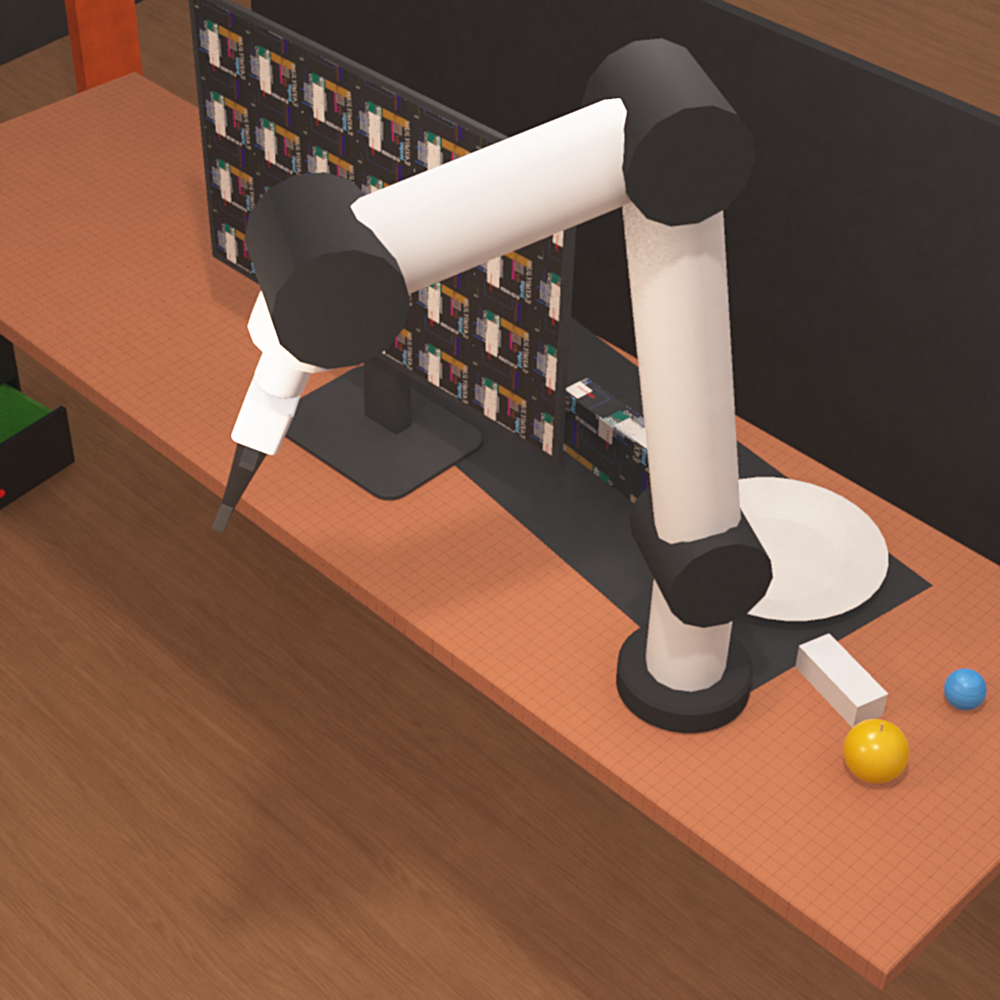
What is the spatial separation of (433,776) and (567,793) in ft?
0.670

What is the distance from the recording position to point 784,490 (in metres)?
2.108

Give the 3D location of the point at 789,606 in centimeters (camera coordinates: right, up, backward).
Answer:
(31.3, -11.5, -197.3)

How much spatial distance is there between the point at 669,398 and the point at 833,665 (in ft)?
1.410

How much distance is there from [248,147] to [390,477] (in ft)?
1.358

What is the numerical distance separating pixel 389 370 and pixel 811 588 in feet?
1.795

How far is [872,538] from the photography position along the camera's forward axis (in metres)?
2.045

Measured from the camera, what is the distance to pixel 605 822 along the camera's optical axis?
2.701 m

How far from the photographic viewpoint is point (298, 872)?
2.618 m

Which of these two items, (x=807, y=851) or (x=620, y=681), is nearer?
(x=807, y=851)

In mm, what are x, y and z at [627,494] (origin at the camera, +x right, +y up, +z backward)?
(148, 6, -2115)

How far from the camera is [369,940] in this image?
2.532m

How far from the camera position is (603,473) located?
2.137m

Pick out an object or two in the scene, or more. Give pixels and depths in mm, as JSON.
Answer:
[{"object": "box", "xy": [607, 438], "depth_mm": 2101}, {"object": "block", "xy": [841, 680], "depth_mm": 1859}]

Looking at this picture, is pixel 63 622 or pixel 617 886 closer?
pixel 617 886

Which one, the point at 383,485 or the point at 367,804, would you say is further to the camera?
the point at 367,804

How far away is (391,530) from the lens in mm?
2067

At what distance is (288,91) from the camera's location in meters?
1.998
